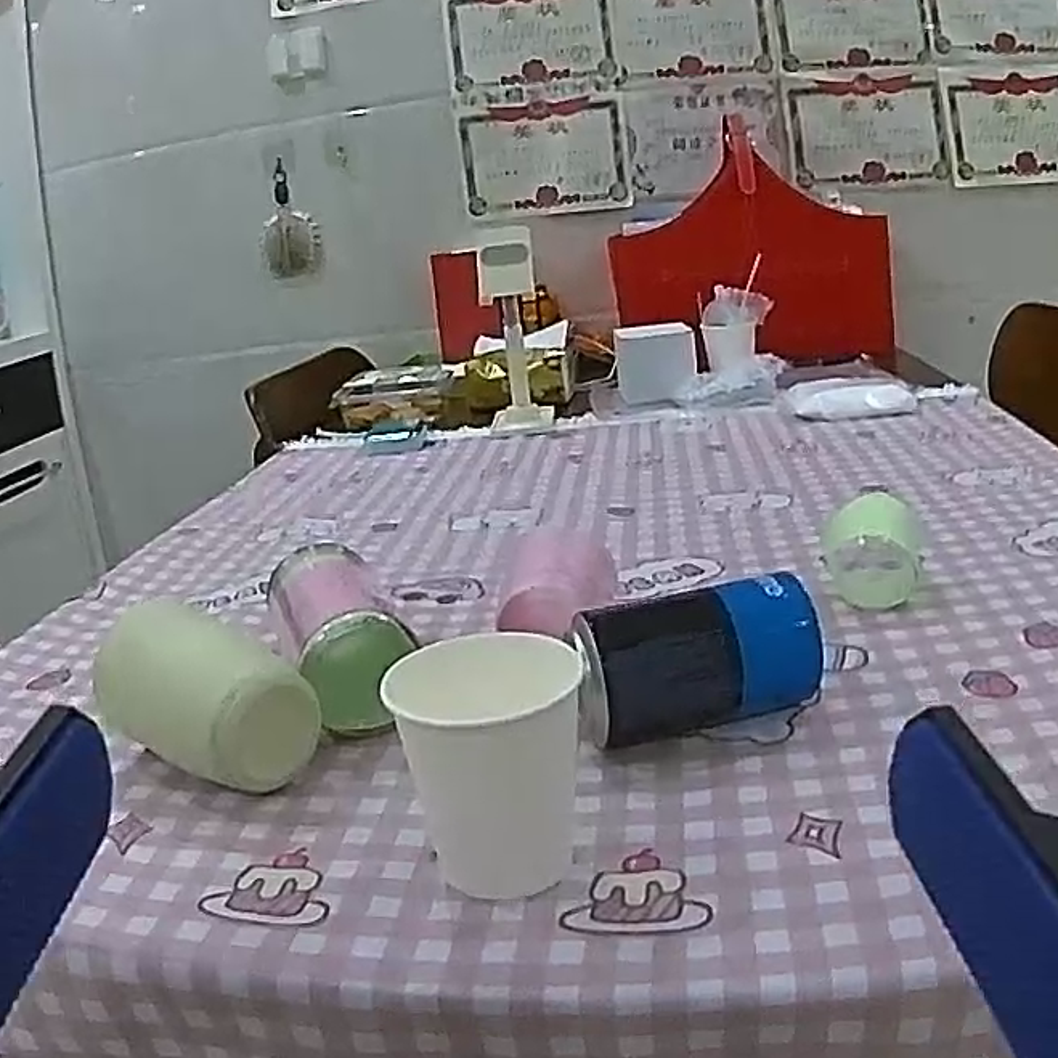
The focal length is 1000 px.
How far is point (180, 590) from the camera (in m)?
0.737
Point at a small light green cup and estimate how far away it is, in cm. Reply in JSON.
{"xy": [870, 548], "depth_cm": 54.9}
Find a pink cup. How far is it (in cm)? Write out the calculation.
Pixel: (559, 578)
Edges: (504, 575), (617, 590)
Size in the image = sqrt((617 - 504)**2 + (590 - 575)**2) = 114 px
Real size ~ 6.5 cm
Distance = focal length * real size / size in the image = 1000 * 6.5 / 114 = 57.0 cm
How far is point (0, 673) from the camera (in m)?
0.591
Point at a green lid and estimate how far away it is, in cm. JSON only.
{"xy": [354, 651], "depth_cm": 47.9}
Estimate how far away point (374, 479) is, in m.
1.015
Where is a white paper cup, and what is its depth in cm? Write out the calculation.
Pixel: (479, 773)
Edges: (408, 766), (575, 766)
Size in the image = 575 - 408 = 167 px
Real size ~ 5.9 cm
Distance = focal length * real size / size in the image = 1000 * 5.9 / 167 = 35.3 cm
